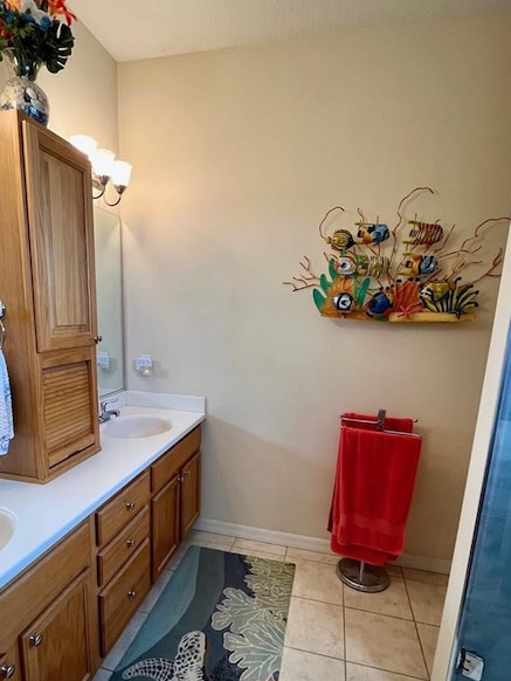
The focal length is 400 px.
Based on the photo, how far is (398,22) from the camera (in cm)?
220

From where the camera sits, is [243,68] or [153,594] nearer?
[153,594]

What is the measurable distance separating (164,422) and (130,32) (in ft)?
6.56

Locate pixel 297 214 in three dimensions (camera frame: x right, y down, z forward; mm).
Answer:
(210, -639, 2308)

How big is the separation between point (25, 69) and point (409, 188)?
1722 millimetres

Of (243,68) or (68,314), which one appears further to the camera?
(243,68)

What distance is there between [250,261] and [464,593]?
182 cm

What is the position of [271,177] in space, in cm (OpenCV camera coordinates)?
(7, -84, 233)

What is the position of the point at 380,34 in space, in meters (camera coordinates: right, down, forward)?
(0.57, -1.41, 2.22)

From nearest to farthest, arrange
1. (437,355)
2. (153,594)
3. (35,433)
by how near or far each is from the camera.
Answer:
(35,433), (153,594), (437,355)

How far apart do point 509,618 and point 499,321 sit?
1.01 metres

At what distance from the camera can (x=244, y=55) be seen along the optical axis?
2.33 metres

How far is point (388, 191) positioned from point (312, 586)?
2095mm

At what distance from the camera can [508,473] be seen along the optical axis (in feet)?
4.36

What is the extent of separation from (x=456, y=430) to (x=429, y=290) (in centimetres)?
75

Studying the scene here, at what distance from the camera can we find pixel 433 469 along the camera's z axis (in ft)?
7.27

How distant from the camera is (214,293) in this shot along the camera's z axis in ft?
7.90

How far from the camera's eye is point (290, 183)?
2314mm

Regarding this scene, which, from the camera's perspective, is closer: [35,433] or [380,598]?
[35,433]

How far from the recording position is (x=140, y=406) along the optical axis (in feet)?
8.23

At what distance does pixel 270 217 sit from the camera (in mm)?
2336

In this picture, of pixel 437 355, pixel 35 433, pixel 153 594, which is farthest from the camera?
pixel 437 355

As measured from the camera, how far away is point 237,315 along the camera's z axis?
2388 mm
